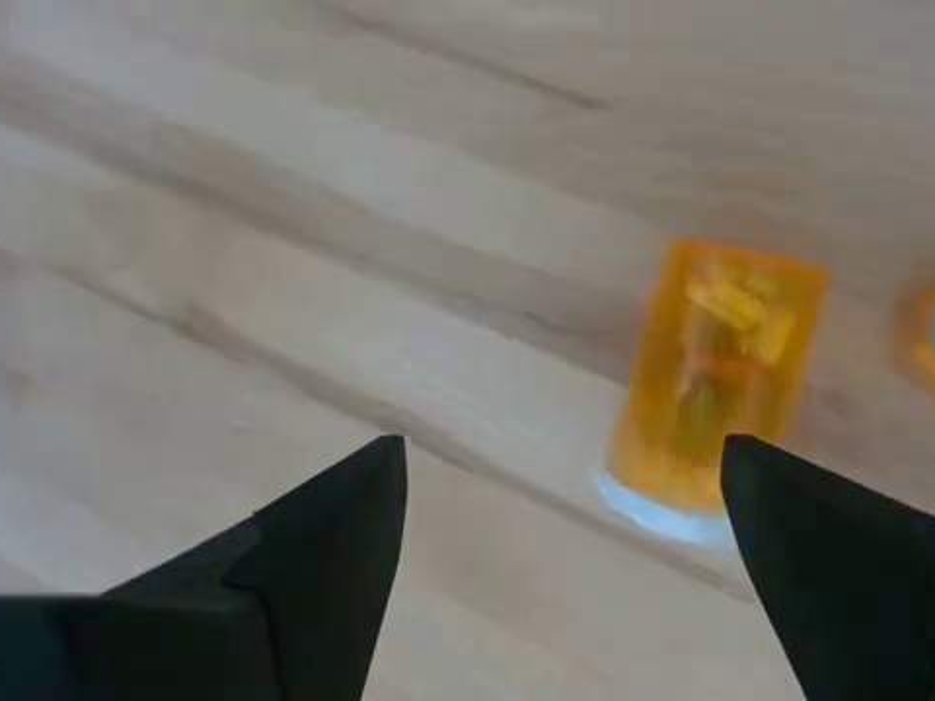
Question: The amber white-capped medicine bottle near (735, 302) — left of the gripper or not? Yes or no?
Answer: no

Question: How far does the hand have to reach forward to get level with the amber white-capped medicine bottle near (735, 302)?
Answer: ~0.058 m

